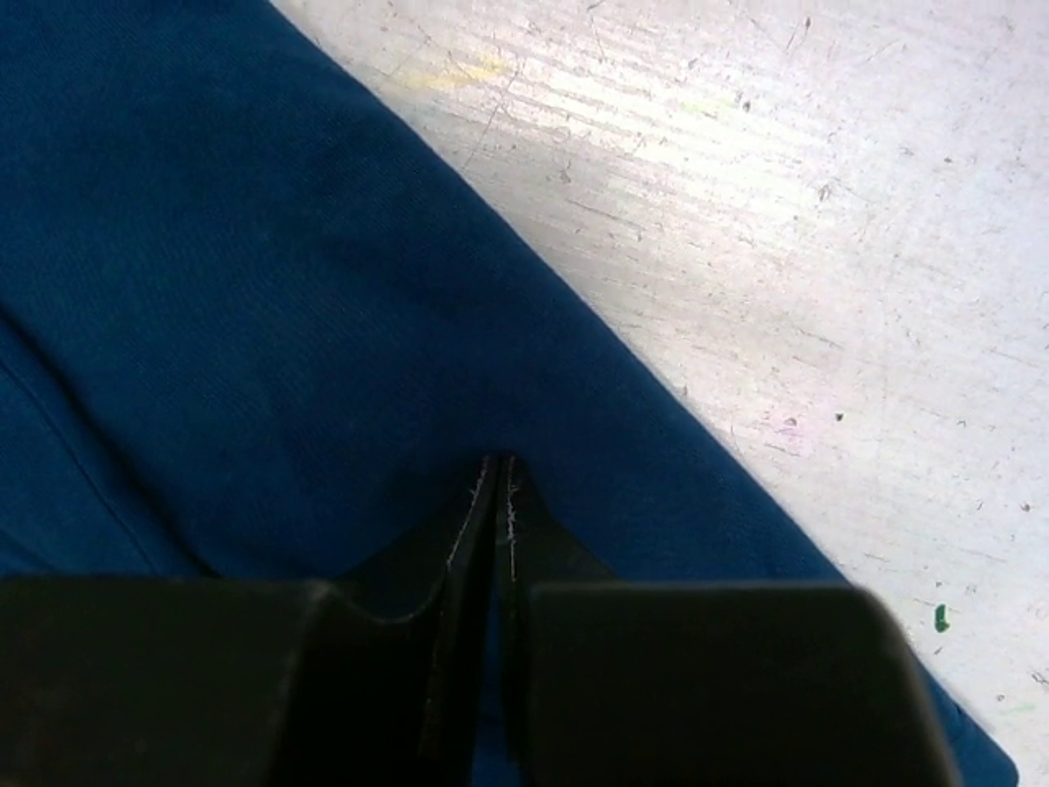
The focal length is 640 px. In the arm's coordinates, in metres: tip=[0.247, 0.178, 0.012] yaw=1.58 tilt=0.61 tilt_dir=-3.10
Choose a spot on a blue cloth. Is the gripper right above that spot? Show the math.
Blue cloth: pixel (271, 323)
Going straight down, the gripper lands at: (497, 474)
Error right in the picture ≈ -0.048 m
Error up in the picture ≈ 0.035 m
Picture right, in the arm's axes = (cos(yaw), sin(yaw)) = (cos(1.58), sin(1.58)) = (-0.009, 1.000)
Picture up, in the arm's axes = (-sin(yaw), cos(yaw)) = (-1.000, -0.009)
Move = error right × picture right + error up × picture up = -0.048 × (-0.009, 1.000) + 0.035 × (-1.000, -0.009) = (-0.035, -0.048) m
New position = tip + move = (0.247, 0.178) + (-0.035, -0.048) = (0.212, 0.130) m
Length of the move = √((-0.035)² + (-0.048)²) = 0.059 m
Lined up (within 0.02 m)? 0.059 ≥ 0.02, so no
